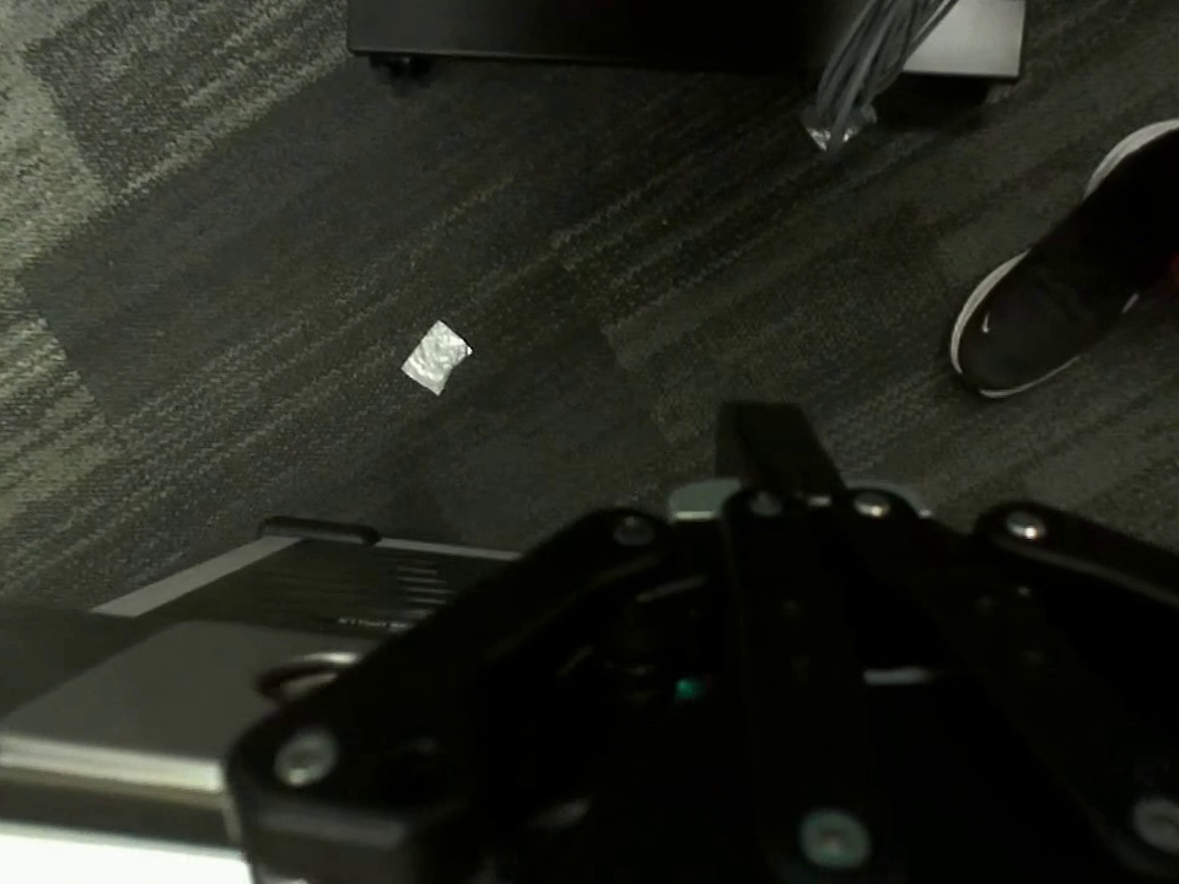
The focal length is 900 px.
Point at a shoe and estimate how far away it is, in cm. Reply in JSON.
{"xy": [1045, 305], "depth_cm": 84.1}
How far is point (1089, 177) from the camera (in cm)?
87.2
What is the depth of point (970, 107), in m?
0.873
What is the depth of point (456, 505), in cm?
95.4
